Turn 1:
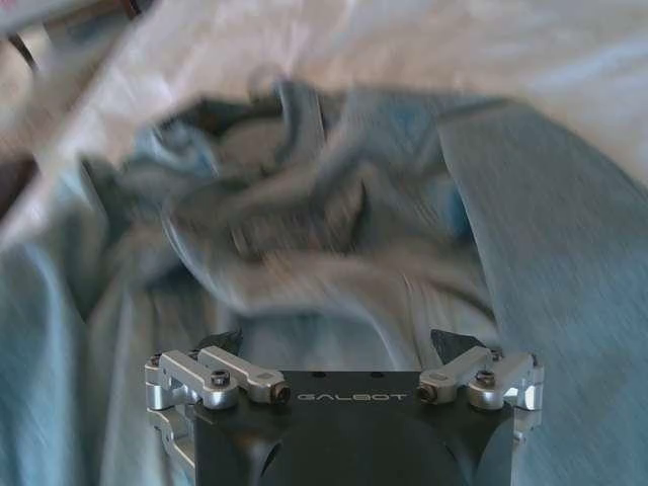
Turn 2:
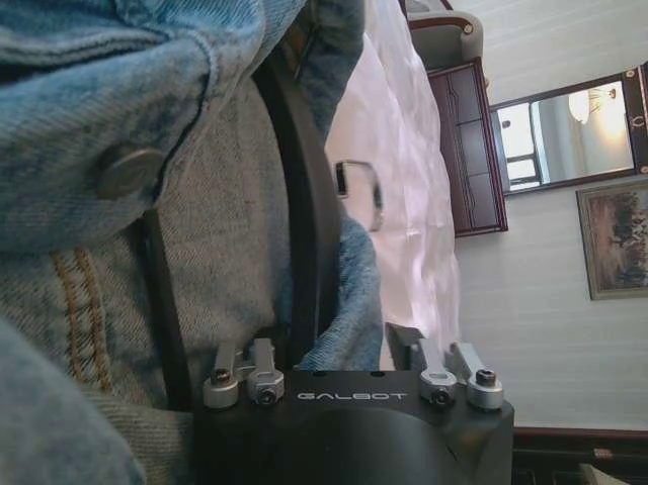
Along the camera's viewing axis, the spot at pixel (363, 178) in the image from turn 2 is 14.0 inches out.
